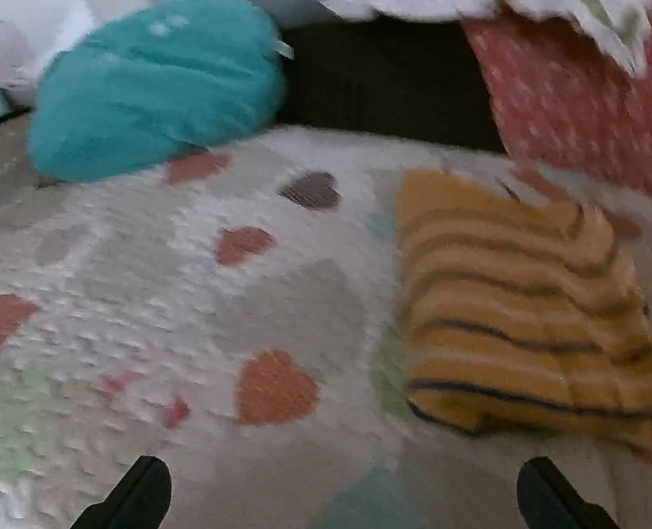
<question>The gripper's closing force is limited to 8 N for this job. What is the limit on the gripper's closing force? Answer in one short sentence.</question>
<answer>The closing force is limited to 8 N.</answer>
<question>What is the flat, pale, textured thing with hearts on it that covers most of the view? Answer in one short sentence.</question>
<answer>It looks like a patterned bedspread or blanket.</answer>
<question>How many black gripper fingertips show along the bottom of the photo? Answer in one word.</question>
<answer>Two</answer>
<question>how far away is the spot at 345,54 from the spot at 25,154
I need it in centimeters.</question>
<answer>52.0 centimetres</answer>
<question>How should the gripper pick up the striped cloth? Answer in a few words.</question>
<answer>Pinch a fold and lift gently.</answer>
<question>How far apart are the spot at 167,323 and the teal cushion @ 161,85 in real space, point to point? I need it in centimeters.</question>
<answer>32.4 centimetres</answer>
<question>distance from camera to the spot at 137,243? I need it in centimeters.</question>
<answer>38.5 centimetres</answer>
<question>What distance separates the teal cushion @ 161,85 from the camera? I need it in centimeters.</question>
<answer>45.5 centimetres</answer>
